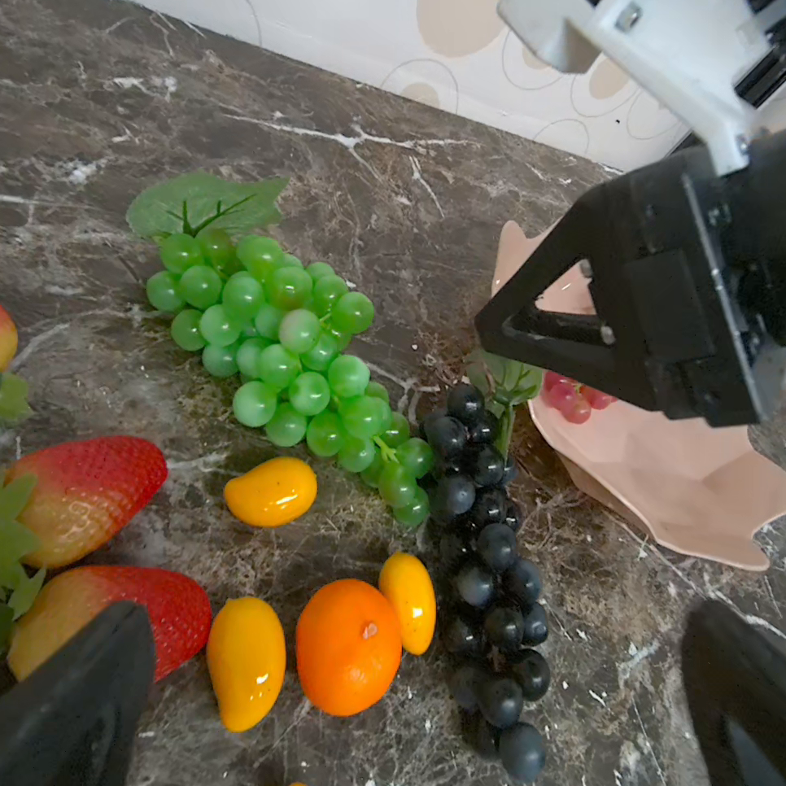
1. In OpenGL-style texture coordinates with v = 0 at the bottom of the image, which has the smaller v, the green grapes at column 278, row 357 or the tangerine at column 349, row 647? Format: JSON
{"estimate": "the tangerine"}
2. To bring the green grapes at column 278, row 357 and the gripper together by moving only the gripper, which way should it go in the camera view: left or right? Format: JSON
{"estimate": "left"}
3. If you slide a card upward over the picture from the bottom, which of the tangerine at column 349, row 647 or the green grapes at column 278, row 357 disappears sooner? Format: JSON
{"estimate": "the tangerine"}
